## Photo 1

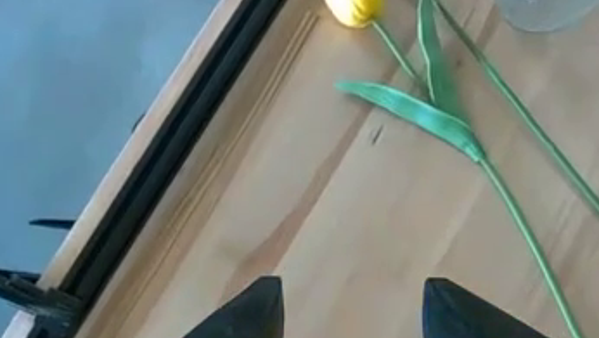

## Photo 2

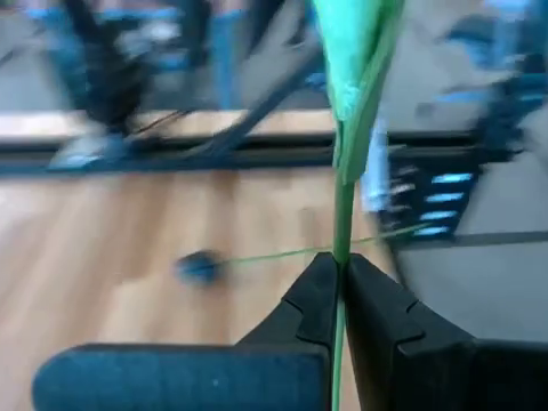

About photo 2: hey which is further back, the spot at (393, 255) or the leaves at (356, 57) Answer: the spot at (393, 255)
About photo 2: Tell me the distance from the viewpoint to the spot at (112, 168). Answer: 580 millimetres
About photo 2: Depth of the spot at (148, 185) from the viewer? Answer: 564 millimetres
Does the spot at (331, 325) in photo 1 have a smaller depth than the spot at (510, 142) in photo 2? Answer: yes
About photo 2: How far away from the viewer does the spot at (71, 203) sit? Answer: 536 millimetres
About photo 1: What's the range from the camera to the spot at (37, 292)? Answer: 350 millimetres
